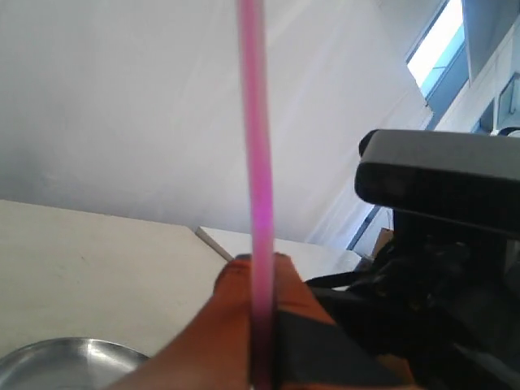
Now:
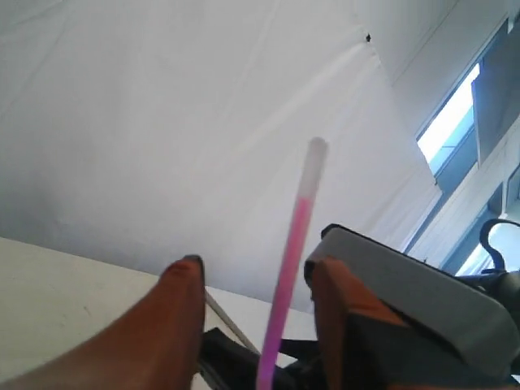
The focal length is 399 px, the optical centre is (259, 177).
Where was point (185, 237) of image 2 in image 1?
[176, 182]
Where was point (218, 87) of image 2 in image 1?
[191, 21]
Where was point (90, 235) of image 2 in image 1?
[79, 188]
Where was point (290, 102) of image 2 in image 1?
[270, 32]
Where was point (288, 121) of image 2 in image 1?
[269, 53]
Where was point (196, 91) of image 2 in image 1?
[167, 27]
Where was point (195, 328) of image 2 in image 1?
on the gripper
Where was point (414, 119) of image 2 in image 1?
[403, 39]
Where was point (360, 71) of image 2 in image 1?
out of view
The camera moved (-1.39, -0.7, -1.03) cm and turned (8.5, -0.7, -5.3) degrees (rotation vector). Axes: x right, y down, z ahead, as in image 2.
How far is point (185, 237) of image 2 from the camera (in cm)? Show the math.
Match in image 1: (176, 182)
Lens distortion: small
Without the rotation = (176, 182) rotated by (-8.5, 0.7, 5.3) degrees = (177, 234)
Parallax in x = 177 - 185 = -8 px, too small to triangulate
Depth by eye ≈ 86.8 cm
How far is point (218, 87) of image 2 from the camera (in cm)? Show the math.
Match in image 1: (191, 21)
Lens distortion: small
Without the rotation = (191, 21) rotated by (-8.5, 0.7, 5.3) degrees = (210, 81)
Parallax in x = 210 - 218 = -8 px, too small to triangulate
Depth by eye ≈ 76.4 cm
